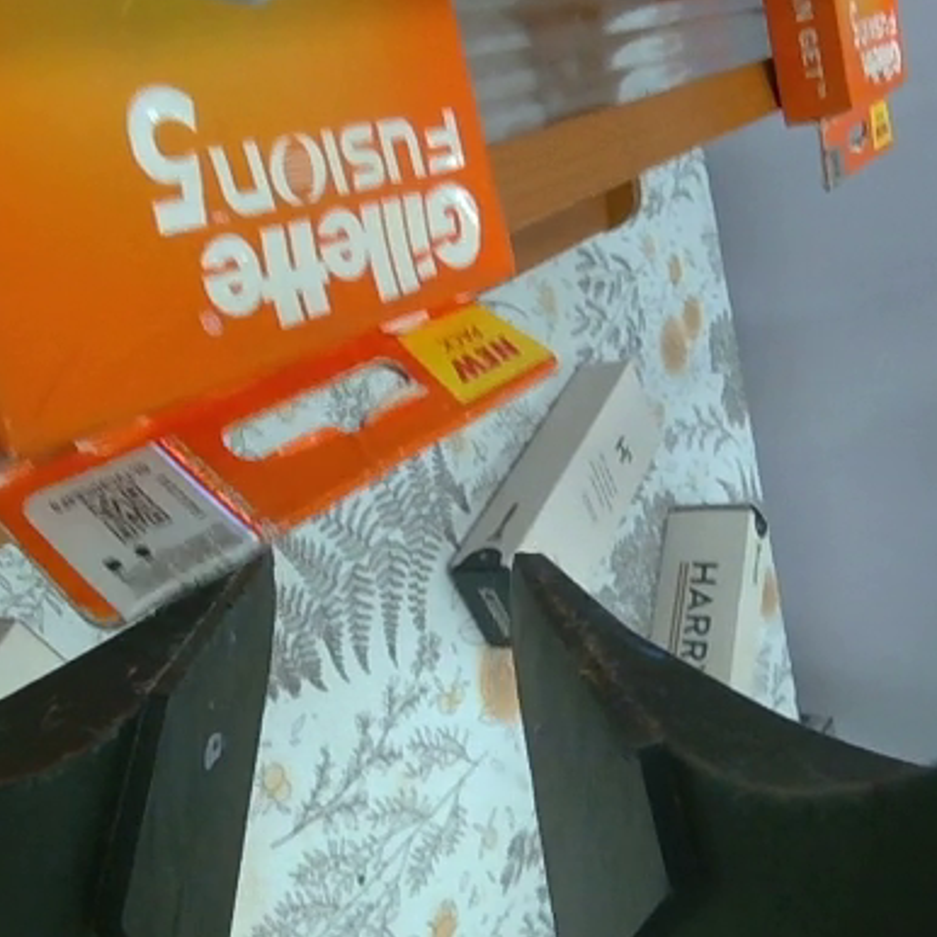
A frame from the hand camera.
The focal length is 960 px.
Operator: Is the box seen at (559, 506) horizontally offset to the right of the gripper?
Robot: Yes.
Operator: The box seen at (559, 506) is fixed in place; which horizontal direction should the floral cloth seen at (394, 906) be shifted to reach it?
Robot: Right.
Operator: If the gripper moves 30 cm forward, will its fingertips overshoot the box seen at (559, 506)?
Robot: Yes.
Operator: The floral cloth seen at (394, 906) remains still. In the picture, must the box seen at (559, 506) travel down or up to get to it?
Robot: Down.
Operator: Would the gripper fingertips overshoot the floral cloth seen at (394, 906) given a forward move of 4.8 cm?
Robot: Yes.
